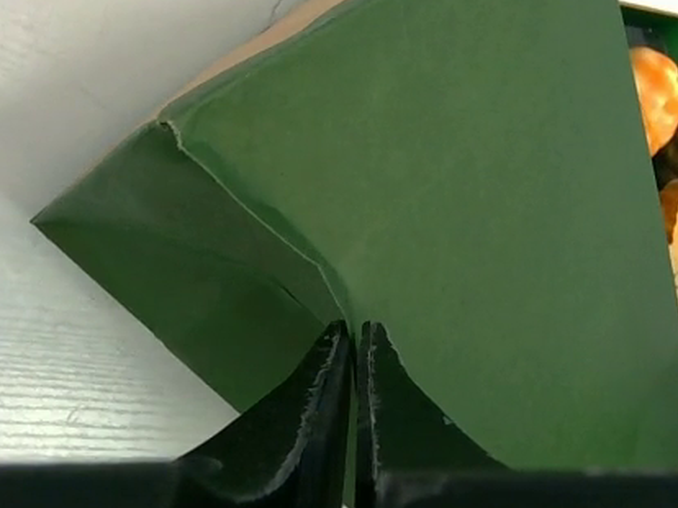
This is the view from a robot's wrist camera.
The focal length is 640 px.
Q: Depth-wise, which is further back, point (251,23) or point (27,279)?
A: Point (251,23)
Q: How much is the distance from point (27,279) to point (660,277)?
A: Around 25.0 centimeters
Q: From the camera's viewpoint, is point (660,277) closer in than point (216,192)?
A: No
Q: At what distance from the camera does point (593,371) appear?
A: Around 23.1 centimeters
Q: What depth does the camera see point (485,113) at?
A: Around 18.7 centimeters
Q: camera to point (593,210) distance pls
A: Around 22.9 centimeters
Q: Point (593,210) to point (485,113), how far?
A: Around 7.0 centimeters
